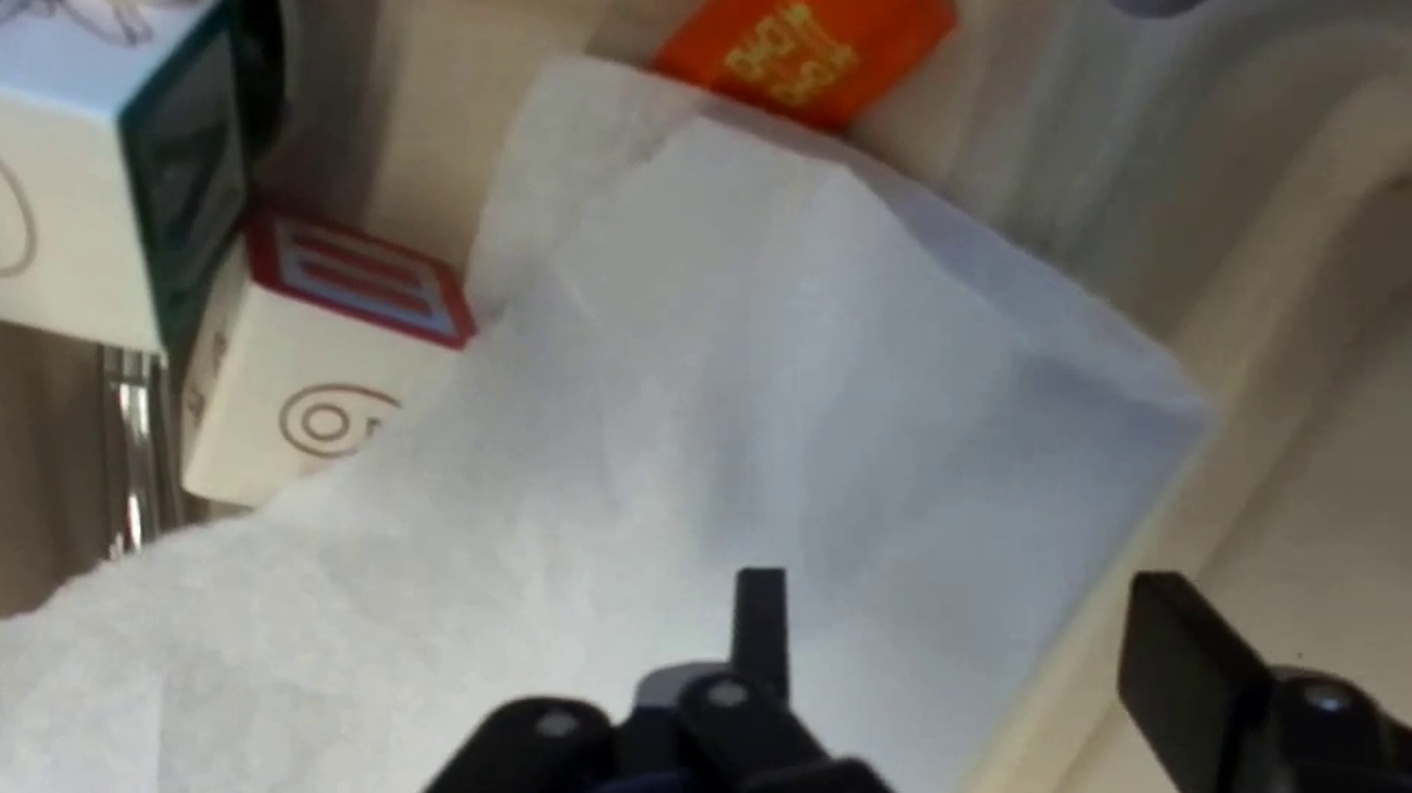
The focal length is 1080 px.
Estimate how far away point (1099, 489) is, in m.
0.142
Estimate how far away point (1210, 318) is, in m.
0.174
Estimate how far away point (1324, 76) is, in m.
0.140
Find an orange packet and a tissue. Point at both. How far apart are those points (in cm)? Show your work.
Orange packet: at (810, 58), depth ~ 14.9 cm
Tissue: at (693, 375), depth ~ 15.8 cm
Offset across the image ~ 4.5 cm
Depth offset = 15.8 - 14.9 = 0.9 cm
Total distance = sqrt(offset across the image**2 + depth offset**2) = sqrt(4.5**2 + 0.9**2) = 4.6 cm
